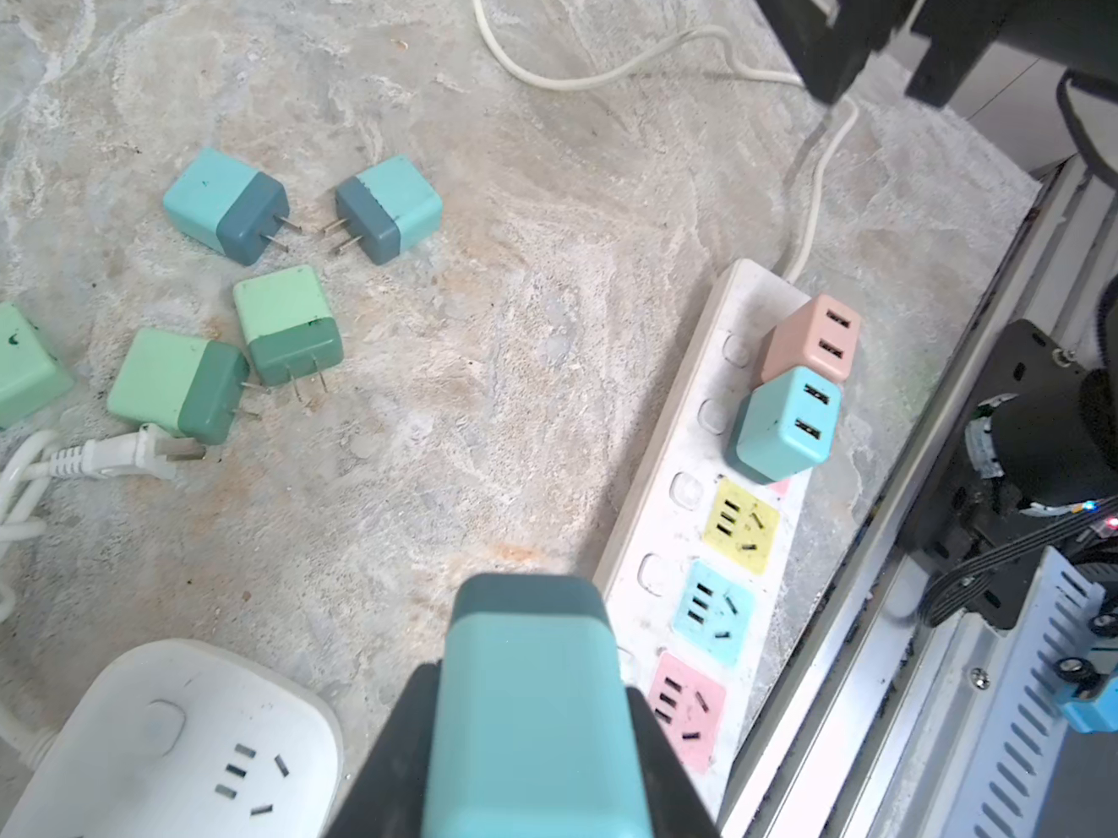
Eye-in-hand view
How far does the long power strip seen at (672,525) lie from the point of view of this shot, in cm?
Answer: 27.2 cm
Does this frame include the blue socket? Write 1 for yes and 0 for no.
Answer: 1
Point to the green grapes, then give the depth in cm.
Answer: no green grapes visible
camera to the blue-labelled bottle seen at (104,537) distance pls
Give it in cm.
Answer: blue-labelled bottle not found
